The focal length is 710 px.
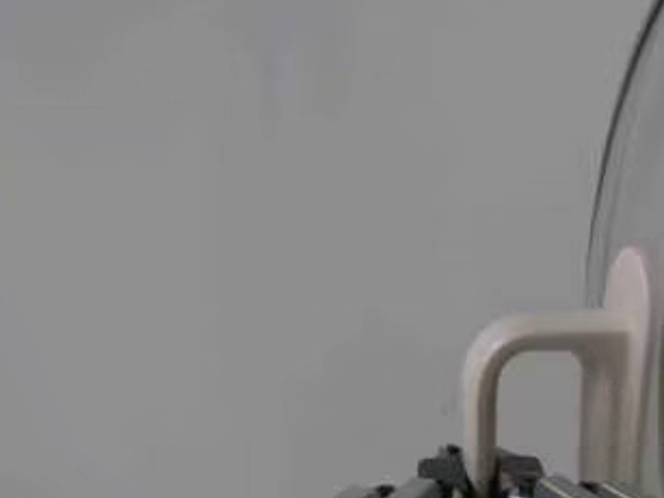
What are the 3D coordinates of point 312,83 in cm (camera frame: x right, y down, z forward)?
(-1.1, -11.1, 49.6)

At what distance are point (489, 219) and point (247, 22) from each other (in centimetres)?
21.0

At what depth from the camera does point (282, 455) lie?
19.83 inches

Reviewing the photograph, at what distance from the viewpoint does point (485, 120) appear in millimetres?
477

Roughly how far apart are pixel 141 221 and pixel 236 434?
0.162 metres

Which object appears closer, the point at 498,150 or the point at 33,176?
the point at 498,150

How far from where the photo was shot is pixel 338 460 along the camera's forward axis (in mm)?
498

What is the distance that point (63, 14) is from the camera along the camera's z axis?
52.5 centimetres

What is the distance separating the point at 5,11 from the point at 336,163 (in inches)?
9.80

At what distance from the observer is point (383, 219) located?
0.490 metres

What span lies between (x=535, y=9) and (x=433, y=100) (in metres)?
0.090

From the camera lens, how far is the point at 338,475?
49.8 cm

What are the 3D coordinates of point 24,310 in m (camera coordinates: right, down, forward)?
(-0.215, 0.045, 0.540)

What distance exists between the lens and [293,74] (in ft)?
1.634

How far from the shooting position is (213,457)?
513 millimetres

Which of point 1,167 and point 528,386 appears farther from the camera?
point 1,167

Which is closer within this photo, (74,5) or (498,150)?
(498,150)

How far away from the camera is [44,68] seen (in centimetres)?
52.9

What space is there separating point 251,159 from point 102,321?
0.158 metres

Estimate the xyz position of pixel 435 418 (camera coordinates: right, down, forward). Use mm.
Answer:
(73, 119, 488)

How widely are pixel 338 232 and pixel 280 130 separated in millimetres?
79
